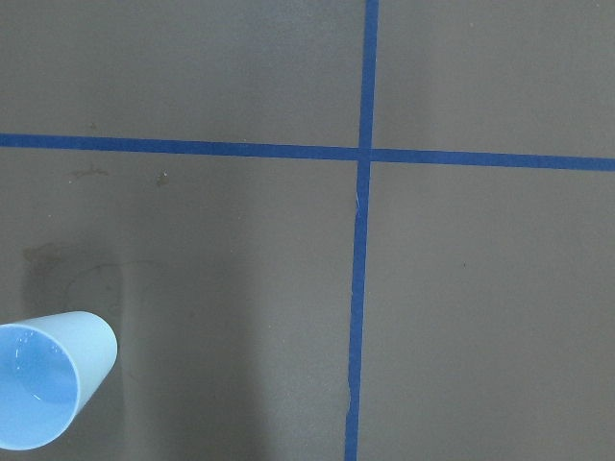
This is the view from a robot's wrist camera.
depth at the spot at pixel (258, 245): 13.6 inches.
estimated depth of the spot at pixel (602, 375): 14.1 inches.
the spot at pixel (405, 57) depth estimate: 13.4 inches.
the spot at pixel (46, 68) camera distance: 13.2 inches.
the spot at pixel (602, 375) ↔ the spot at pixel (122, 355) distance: 15.1 inches.
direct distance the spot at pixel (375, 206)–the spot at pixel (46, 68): 10.7 inches.
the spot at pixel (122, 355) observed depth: 13.7 inches.
